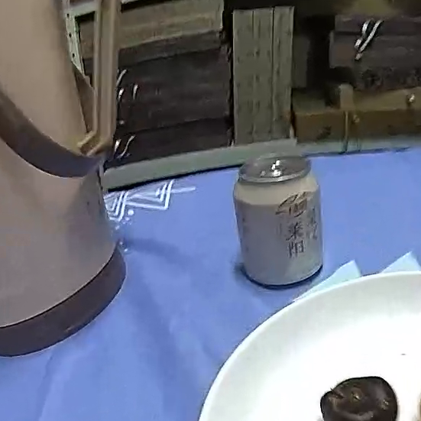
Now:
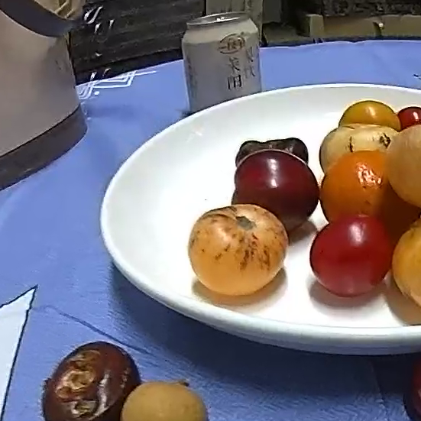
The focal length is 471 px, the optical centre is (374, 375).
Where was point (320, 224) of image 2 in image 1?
out of view
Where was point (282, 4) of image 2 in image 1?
[308, 66]
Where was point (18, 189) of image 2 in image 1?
[61, 359]
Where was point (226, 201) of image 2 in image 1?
out of view
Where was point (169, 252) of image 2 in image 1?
out of view
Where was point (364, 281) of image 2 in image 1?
out of view
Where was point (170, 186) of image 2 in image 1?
out of view
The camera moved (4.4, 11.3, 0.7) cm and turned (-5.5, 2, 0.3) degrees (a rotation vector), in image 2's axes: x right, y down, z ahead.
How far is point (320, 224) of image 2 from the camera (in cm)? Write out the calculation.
Same point in image 1: out of view, so can't triangulate
Depth ≈ 22.4 cm
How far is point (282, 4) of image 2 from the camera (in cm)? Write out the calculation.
Same point in image 1: (308, 66)
Lens distortion: too large to triangulate
Depth ≈ 120.1 cm
